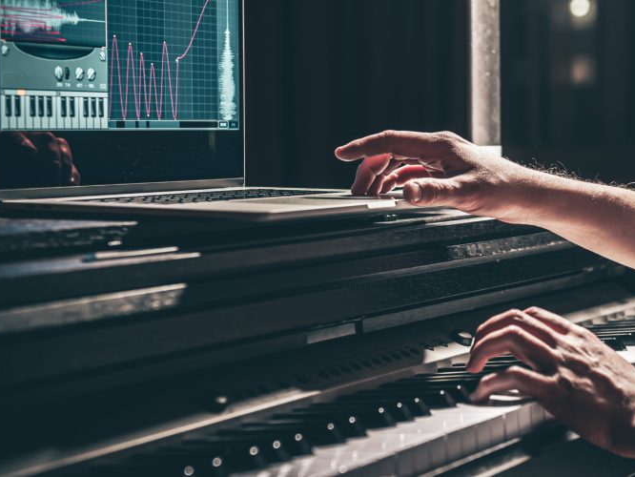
The z-distance from the camera to the laptop keyboard near 209,196 is 1.25m.
